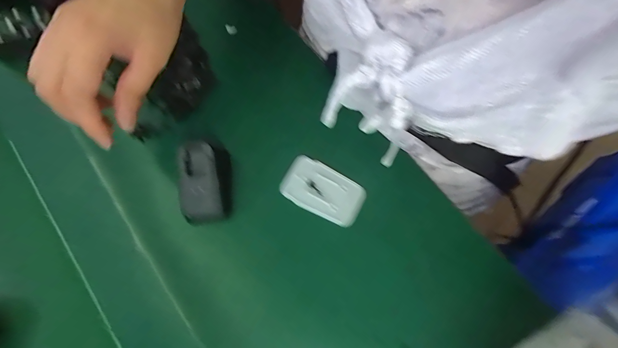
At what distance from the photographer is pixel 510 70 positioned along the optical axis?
5.98 inches

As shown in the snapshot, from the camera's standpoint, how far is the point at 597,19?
12.4 cm

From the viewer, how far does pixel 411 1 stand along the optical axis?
16.4cm

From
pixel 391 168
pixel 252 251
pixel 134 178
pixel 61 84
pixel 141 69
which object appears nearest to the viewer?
pixel 61 84

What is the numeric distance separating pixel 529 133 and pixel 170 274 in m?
0.299

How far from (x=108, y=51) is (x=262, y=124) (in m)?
0.184

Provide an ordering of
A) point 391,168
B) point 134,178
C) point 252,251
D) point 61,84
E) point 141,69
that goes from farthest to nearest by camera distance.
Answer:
point 391,168
point 252,251
point 134,178
point 141,69
point 61,84

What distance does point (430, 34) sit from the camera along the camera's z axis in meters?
0.175

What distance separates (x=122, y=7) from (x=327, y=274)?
0.289m

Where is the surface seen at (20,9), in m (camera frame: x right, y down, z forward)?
(-0.286, -0.164, 0.317)

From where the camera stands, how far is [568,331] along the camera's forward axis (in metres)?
0.245

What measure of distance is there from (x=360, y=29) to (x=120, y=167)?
24.9 centimetres

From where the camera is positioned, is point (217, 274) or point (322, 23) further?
point (217, 274)

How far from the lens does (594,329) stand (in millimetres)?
238

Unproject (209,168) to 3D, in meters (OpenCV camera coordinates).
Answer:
(-0.084, -0.004, 0.268)

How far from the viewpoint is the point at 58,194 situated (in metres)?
0.385

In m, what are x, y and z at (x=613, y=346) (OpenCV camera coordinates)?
(0.214, 0.121, 0.224)

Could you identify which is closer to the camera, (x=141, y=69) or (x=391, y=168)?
(x=141, y=69)

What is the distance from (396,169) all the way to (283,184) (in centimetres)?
14.6

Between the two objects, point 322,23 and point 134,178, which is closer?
point 322,23

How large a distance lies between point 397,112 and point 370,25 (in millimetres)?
54

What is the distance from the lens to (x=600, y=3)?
4.73 inches

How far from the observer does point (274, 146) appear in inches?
14.88
